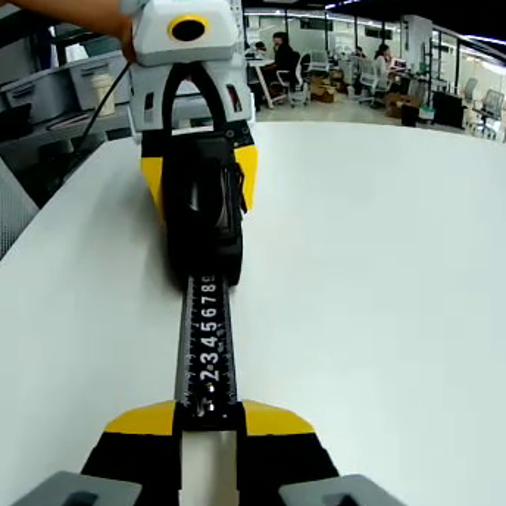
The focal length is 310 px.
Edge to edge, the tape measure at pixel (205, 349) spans 2.5 centimetres.
